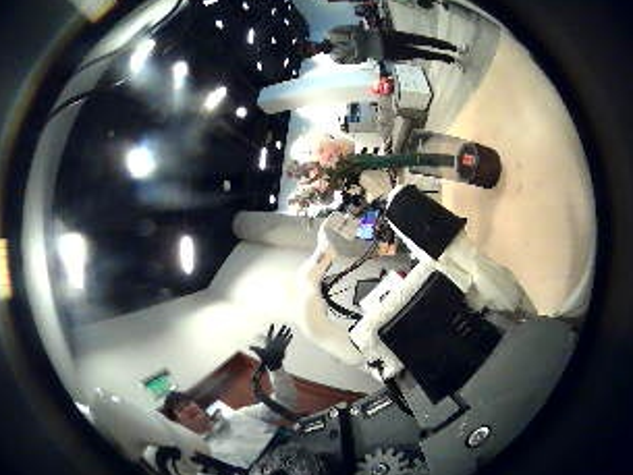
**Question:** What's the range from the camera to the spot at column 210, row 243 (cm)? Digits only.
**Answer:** 294.9

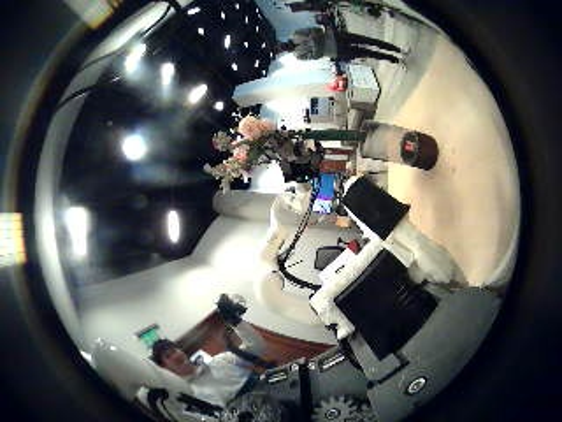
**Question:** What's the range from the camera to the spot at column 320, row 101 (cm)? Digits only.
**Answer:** 344.4

